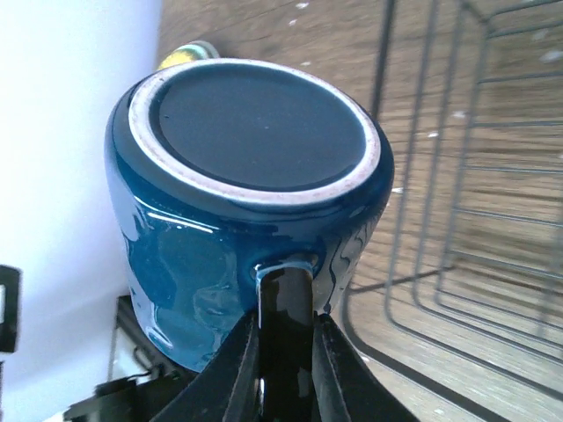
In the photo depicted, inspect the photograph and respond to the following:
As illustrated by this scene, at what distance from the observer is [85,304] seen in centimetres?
71.0

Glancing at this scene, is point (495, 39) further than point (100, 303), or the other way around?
point (100, 303)

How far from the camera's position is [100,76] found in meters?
0.658

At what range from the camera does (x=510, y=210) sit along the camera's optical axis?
0.237m

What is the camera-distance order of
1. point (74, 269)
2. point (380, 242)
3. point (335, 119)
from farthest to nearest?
point (74, 269), point (380, 242), point (335, 119)

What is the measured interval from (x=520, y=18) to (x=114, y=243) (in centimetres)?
74.5

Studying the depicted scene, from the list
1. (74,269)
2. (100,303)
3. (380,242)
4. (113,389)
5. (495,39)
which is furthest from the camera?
(100,303)

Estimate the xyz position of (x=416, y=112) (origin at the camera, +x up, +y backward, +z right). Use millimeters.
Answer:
(83, -288, 115)

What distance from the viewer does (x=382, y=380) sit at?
0.985ft

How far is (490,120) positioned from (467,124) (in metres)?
0.015

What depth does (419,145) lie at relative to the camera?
0.934ft

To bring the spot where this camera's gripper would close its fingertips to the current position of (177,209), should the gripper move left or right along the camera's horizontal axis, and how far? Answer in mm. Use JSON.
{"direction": "left", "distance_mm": 24}

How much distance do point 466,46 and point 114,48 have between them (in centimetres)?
64.8

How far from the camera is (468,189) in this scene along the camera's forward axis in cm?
25.6

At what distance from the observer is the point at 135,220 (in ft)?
0.270

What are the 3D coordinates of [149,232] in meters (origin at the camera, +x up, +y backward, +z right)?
(-0.005, -0.081, -0.031)

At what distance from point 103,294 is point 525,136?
2.543ft

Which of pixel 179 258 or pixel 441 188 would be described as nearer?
pixel 179 258

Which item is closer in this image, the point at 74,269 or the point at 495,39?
the point at 495,39

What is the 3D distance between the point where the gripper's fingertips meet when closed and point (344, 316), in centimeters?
25.2

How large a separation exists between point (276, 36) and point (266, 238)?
0.402 m

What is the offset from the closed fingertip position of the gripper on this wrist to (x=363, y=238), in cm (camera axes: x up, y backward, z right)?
(2.7, -0.1, 2.2)

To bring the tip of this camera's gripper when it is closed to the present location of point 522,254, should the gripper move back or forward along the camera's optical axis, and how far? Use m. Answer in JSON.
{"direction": "forward", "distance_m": 0.136}

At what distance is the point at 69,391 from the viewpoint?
2.358 ft

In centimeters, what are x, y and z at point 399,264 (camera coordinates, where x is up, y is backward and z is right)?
(-4.6, -29.3, 10.3)

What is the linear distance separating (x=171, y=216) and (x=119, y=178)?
0.017 m

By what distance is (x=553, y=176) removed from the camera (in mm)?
221
